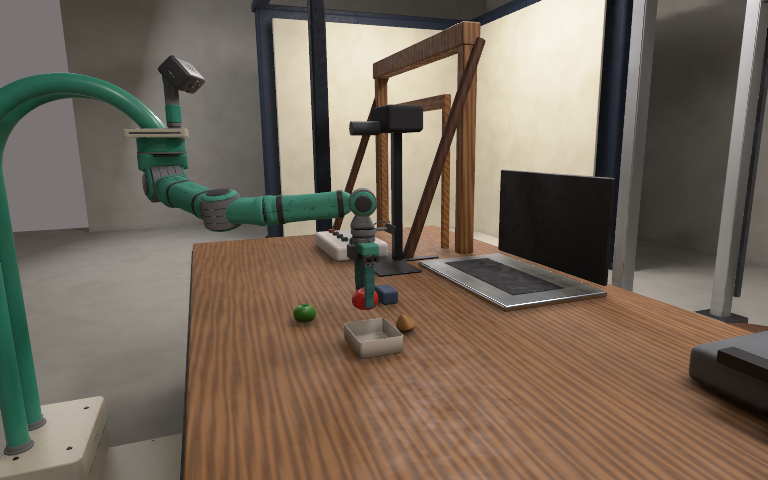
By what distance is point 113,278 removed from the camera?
5210mm

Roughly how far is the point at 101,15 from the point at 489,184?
648.8cm

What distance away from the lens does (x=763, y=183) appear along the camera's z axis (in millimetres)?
5261

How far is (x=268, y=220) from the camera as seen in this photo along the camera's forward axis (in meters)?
1.294

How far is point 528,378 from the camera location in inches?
47.70

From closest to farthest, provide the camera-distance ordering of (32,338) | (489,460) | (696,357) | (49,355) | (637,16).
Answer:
(489,460), (696,357), (637,16), (49,355), (32,338)

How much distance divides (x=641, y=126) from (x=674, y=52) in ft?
12.926

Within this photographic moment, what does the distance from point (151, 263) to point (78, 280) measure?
0.839 m

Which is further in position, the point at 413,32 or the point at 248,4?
the point at 248,4

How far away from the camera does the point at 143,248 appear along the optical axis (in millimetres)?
6727

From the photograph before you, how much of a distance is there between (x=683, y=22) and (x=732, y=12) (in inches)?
23.50

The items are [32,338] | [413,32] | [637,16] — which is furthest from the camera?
[413,32]

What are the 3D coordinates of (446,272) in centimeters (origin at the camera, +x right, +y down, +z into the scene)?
(26.8, 14.0, 211.9)

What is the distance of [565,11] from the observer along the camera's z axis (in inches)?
209.03

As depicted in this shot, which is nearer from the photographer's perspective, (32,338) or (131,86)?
(32,338)

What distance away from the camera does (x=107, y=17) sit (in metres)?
7.669

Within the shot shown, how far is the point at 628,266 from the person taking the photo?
128.83 inches

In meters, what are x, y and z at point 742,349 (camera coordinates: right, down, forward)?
(0.834, 0.255, 1.147)

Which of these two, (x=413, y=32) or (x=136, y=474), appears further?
(x=413, y=32)

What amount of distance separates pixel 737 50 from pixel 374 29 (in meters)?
4.300

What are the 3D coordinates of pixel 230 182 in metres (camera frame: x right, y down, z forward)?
(-2.718, -1.018, 8.733)

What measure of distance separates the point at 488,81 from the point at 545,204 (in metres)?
5.171

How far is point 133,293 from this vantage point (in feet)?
15.313
